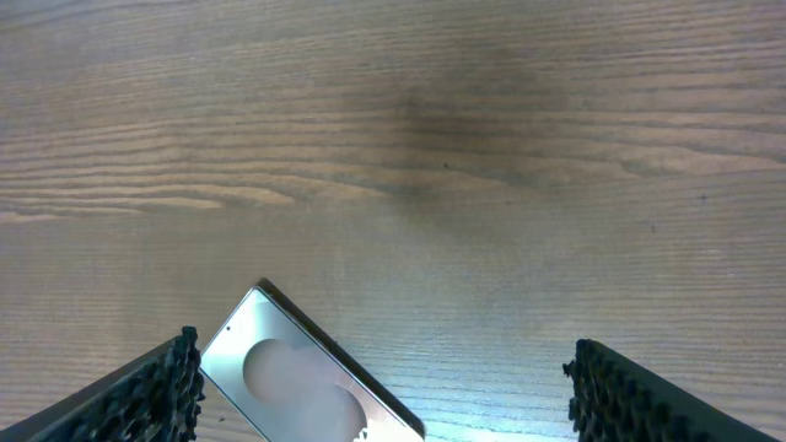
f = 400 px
Does the end effector need a leftward or rightward shift to align with the apparent phone near column 296, row 381?
Options: right | left
Answer:
left
How much further along its pointing direction must the tool tip go to reach the level of the apparent phone near column 296, row 381?
Options: 0.132 m | 0.081 m | 0.050 m | 0.030 m
Answer:
0.132 m
